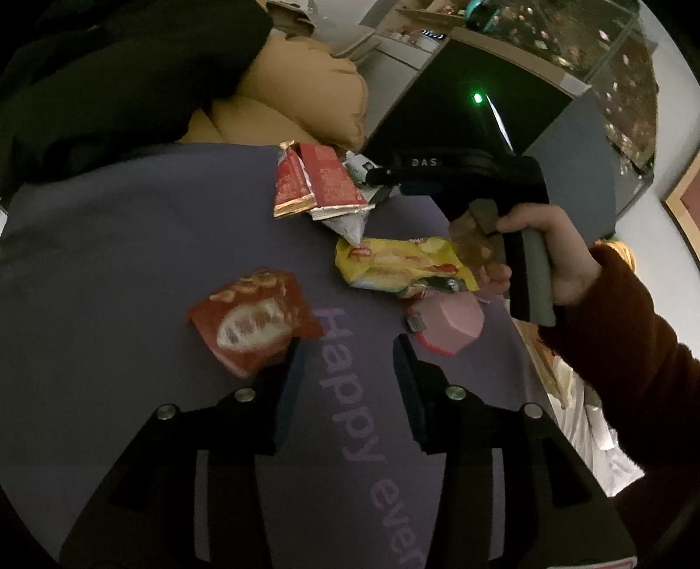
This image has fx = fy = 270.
How far does pixel (161,211) lie from the point of view of this shot (centimeters)? Format: JSON
=> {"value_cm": 16.4}
Pixel (166,161) vs pixel (276,493): is the first one farther from the camera? Format: JSON
=> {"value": true}
Distance of pixel (473,362) from the lens (centimeters)? Format: JSON
=> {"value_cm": 23.3}
How far would I have to move to get from pixel (316,481) to pixel (161,211) in a straight line (centimeters)? Format: JSON
=> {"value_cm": 21.1}
Which is further off, pixel (386,56) or pixel (475,171)? Format: JSON
=> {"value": "pixel (386,56)"}
camera to pixel (316,481) distance pls
(Unit: centimeters) Format: JSON
=> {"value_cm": 11.7}
Let me check the distance from pixel (386,56) to pixel (473,362). (Unit: centimeters) Format: JSON
=> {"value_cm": 281.0}
Pixel (475,171) from pixel (276,493), distance (centimeters)? Format: JSON
=> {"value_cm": 24.4}
